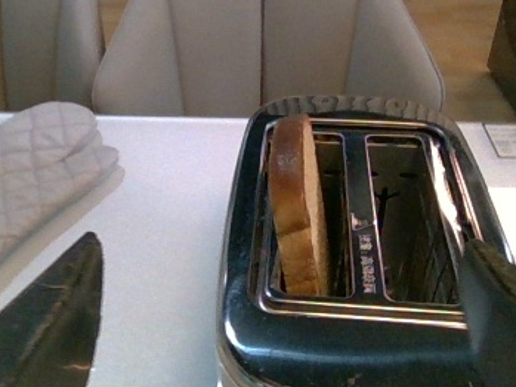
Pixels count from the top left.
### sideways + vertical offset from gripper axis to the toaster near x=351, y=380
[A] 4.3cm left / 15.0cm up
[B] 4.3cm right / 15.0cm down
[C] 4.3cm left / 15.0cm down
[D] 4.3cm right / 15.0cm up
B

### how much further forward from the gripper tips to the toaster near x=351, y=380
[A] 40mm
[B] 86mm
B

